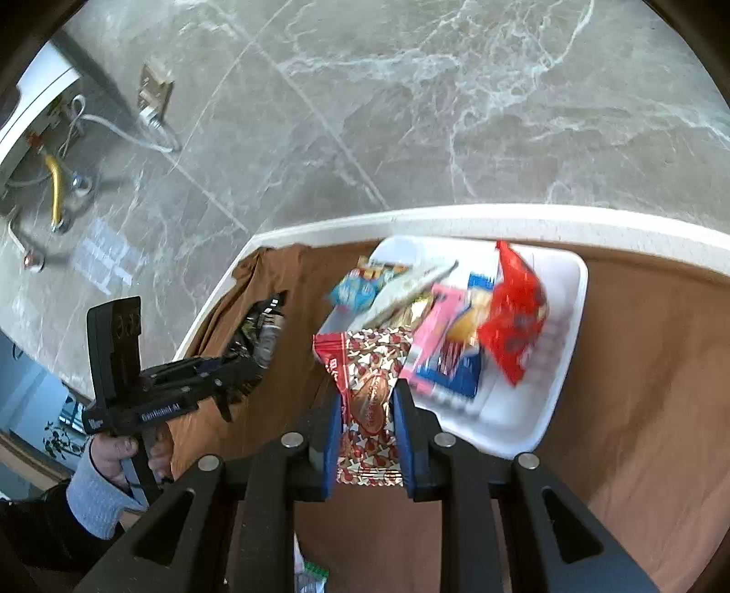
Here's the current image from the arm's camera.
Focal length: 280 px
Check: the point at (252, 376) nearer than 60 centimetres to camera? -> Yes
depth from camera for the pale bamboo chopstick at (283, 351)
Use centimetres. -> No pale bamboo chopstick in this image
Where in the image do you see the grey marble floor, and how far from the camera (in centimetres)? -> (411, 114), 22.8 centimetres
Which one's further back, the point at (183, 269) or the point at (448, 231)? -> The point at (183, 269)
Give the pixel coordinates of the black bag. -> (263, 329)
